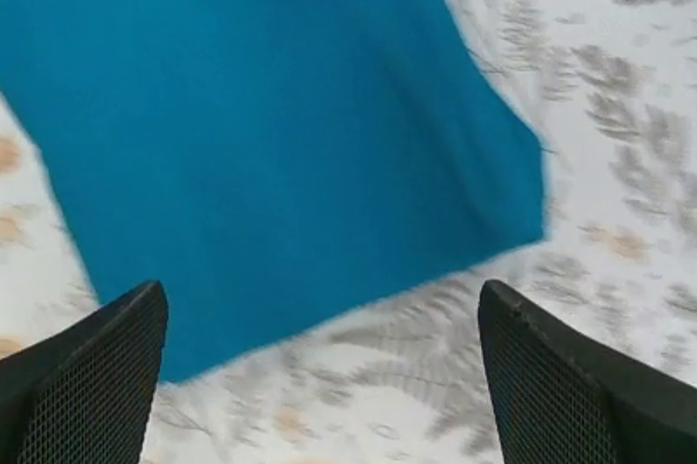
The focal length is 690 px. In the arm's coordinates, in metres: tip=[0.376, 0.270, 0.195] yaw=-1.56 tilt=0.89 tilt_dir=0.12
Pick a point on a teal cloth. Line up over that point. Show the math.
Teal cloth: at (263, 117)
Spot straight below the gripper: (376, 252)
Error right in the image ≈ -0.054 m
Error up in the image ≈ 0.066 m
Image right, in the arm's axes = (cos(yaw), sin(yaw)) = (cos(-1.56), sin(-1.56)) = (0.011, -1.000)
Image up, in the arm's axes = (-sin(yaw), cos(yaw)) = (1.000, 0.011)
Move = error right × image right + error up × image up = -0.054 × (0.011, -1.000) + 0.066 × (1.000, 0.011) = (0.065, 0.055) m
New position = tip + move = (0.376, 0.270) + (0.065, 0.055) = (0.441, 0.325) m
Length of the move = √(0.065² + 0.055²) = 0.085 m
Already lined up (within 0.02 m)? 0.085 ≥ 0.02, so no
